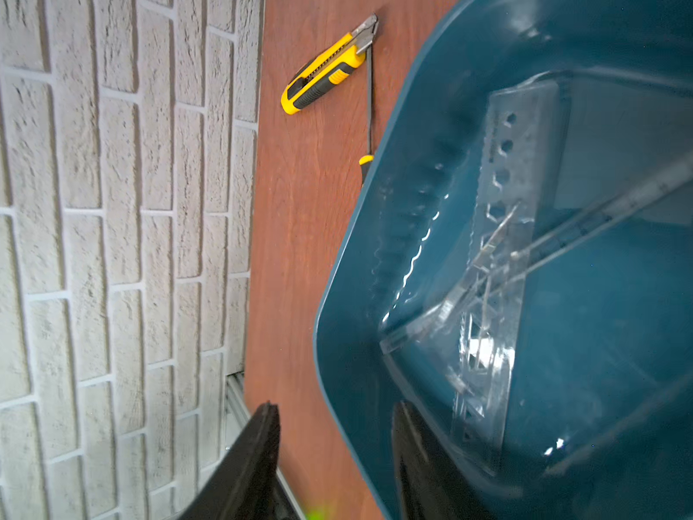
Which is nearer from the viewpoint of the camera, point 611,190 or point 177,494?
point 611,190

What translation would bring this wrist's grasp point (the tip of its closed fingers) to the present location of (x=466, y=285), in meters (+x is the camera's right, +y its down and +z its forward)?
(0.078, -0.035, 0.092)

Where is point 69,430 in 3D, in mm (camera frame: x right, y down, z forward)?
(-451, 258, 468)

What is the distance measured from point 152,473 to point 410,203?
71.1 centimetres

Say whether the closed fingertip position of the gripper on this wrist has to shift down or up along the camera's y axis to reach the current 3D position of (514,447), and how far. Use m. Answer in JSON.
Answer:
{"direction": "down", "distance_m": 0.051}

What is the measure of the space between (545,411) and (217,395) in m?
0.629

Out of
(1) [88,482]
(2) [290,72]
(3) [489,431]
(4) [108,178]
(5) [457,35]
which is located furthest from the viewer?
(1) [88,482]

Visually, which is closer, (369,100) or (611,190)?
(611,190)

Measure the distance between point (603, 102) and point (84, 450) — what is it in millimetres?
757

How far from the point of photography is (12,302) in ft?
1.295

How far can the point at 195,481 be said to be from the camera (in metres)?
0.637

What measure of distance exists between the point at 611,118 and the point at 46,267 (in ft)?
2.031

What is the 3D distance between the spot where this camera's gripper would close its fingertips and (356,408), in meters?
0.132

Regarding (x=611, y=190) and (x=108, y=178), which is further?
(x=108, y=178)

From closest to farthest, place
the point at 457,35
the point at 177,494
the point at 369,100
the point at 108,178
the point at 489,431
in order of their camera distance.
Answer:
the point at 457,35
the point at 489,431
the point at 369,100
the point at 108,178
the point at 177,494

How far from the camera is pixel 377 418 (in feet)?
0.706

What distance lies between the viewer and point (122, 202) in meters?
0.451

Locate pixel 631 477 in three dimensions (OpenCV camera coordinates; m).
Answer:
(0.118, 0.084, 0.123)

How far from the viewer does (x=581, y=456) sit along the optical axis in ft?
0.473

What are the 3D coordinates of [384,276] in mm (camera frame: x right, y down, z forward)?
(31, 13, 241)

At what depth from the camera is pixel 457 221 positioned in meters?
0.190

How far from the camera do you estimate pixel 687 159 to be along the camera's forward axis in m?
0.113

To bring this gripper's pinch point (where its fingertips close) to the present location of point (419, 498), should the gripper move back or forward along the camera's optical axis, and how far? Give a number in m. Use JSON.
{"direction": "back", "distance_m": 0.023}

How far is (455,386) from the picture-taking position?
0.199 meters

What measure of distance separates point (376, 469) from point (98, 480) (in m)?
0.616

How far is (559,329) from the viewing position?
0.149m

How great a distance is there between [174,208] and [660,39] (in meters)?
0.567
